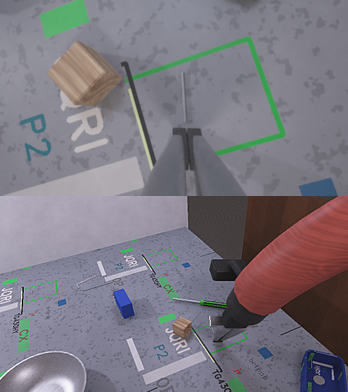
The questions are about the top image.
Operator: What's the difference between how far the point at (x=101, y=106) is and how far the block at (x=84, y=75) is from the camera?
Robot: about 3.1 centimeters
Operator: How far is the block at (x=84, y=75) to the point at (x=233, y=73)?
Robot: about 10.8 centimeters
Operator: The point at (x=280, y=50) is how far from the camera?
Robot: about 16.4 centimeters
